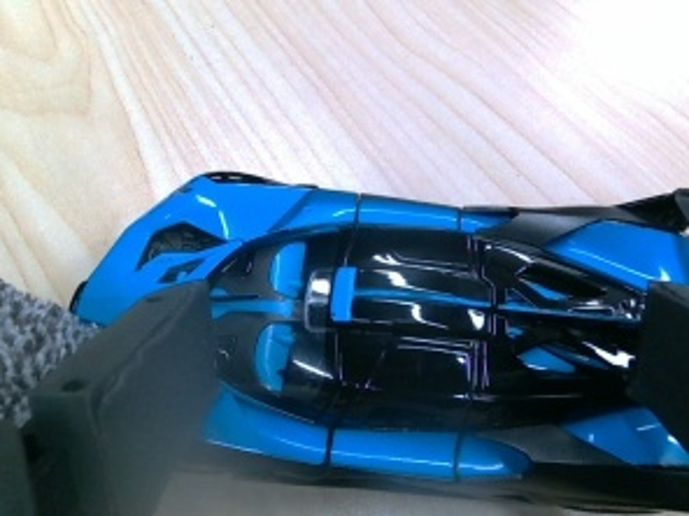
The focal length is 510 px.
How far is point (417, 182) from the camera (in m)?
0.154
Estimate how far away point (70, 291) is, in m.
0.132
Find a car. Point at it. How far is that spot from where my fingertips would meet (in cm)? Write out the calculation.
Where the fingertips would meet: pixel (418, 308), depth ≈ 11.2 cm
Car: pixel (424, 324), depth ≈ 9.4 cm
Forward = object depth - fingertip depth = 9.4 - 11.2 = -1.8 cm
Right of the fingertips ≈ 0.0 cm
Down from the fingertips ≈ 0.2 cm
Distance = √(forward² + right² + down²) = √((-1.8)² + 0.0² + 0.2²) = 1.8 cm
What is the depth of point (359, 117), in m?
0.165
